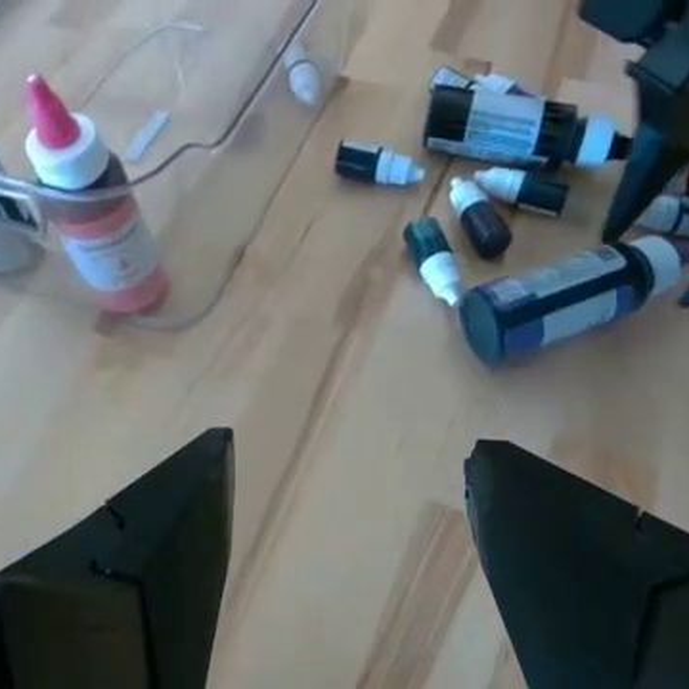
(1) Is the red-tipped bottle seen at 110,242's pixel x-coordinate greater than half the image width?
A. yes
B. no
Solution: B
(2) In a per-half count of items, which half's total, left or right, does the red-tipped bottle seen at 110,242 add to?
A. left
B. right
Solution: A
